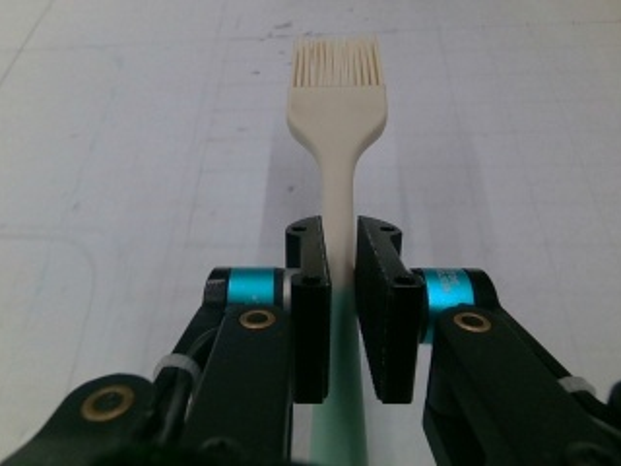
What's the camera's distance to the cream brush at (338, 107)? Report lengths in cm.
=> Roughly 12.7 centimeters
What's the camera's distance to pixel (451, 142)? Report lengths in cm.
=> Roughly 19.3 centimeters
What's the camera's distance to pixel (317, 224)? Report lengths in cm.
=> Roughly 10.2 centimeters
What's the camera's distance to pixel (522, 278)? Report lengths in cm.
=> Roughly 15.8 centimeters
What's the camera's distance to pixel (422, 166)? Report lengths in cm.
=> Roughly 18.7 centimeters
